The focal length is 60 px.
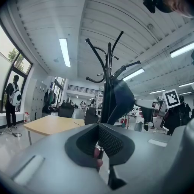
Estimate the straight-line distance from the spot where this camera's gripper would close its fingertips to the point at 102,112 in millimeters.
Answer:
170

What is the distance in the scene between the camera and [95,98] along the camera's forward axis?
3.414 meters

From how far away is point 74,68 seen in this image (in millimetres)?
2338

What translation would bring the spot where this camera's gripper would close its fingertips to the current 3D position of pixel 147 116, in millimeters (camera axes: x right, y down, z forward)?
(227, 38, 98)

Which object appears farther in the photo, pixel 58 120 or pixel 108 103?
pixel 58 120

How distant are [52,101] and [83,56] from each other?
331.9cm

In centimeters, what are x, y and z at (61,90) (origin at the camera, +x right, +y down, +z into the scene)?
(-290.4, -51.1, 424.9)

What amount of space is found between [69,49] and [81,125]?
2.160 m

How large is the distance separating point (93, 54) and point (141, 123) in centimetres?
303.3

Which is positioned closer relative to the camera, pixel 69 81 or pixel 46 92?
pixel 46 92

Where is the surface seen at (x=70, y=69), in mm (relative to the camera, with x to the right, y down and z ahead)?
(-1307, -1380, 2526)

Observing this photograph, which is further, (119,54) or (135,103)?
(119,54)

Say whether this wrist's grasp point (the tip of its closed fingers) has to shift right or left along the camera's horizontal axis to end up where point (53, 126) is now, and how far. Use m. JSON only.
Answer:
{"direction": "left", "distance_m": 0.730}

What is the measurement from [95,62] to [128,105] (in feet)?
7.620

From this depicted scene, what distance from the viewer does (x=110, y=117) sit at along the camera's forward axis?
0.236 metres

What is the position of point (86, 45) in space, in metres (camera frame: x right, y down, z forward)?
(-0.324, -1.528, 1.328)

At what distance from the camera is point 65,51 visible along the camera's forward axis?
120.0cm

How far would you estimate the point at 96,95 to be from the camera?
3.474 metres

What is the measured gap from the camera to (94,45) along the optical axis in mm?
1340

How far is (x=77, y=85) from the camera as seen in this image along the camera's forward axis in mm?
4058

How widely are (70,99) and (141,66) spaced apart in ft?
16.788

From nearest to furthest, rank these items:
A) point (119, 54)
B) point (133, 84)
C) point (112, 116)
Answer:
point (112, 116) → point (119, 54) → point (133, 84)

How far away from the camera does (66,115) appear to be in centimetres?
155.4

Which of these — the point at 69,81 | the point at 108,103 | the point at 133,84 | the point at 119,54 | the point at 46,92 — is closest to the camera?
the point at 108,103

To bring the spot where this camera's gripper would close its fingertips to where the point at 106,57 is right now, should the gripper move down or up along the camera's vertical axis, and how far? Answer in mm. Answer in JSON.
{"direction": "up", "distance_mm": 334}

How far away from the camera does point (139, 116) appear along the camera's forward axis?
1.782m

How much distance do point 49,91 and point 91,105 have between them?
3.088 meters
